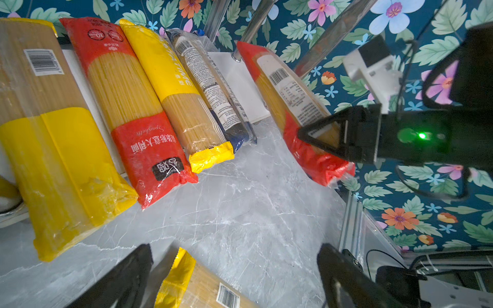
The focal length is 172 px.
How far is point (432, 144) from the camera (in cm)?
17.8
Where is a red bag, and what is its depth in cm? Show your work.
Location: (128, 93)
Opposite edges: (86, 17), (169, 191)
Span in pixels = sqrt((169 - 86)^2 + (191 - 17)^2) = 193 px
True span ≈ 27.1 cm
Depth = focal length * true span / span in pixels = 172 * 27.1 / 193 = 24.2 cm
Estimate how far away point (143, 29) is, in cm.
29.5
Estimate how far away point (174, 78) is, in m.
0.286
